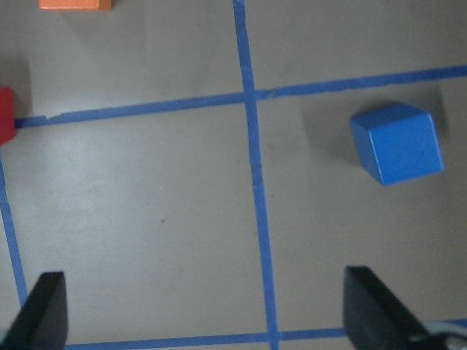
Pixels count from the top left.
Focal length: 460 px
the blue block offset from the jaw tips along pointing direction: 0.203 m
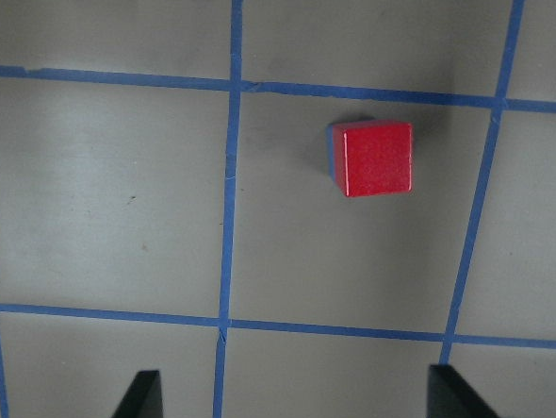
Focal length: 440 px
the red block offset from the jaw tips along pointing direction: 0.185 m
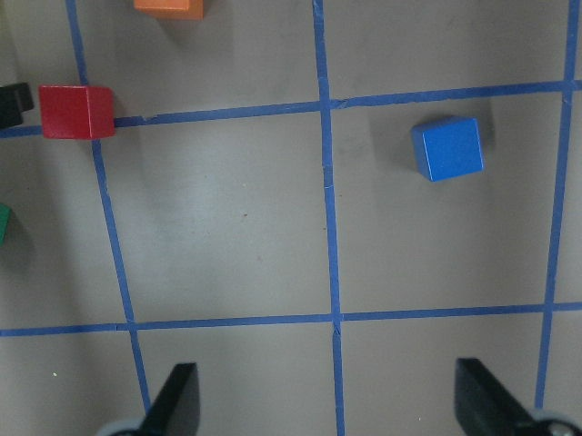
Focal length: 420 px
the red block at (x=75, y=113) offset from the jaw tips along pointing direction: 0.247 m
